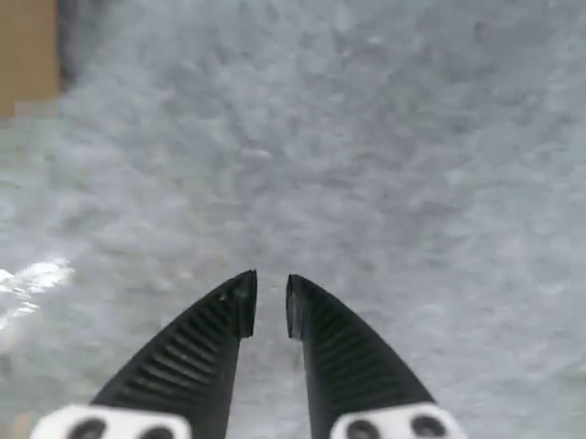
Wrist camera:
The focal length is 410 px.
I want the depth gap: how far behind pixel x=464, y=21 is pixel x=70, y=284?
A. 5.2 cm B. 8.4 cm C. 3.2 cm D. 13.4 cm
C. 3.2 cm
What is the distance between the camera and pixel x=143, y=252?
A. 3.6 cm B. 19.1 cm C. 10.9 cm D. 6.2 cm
B. 19.1 cm
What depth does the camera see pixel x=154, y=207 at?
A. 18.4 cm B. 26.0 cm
A. 18.4 cm
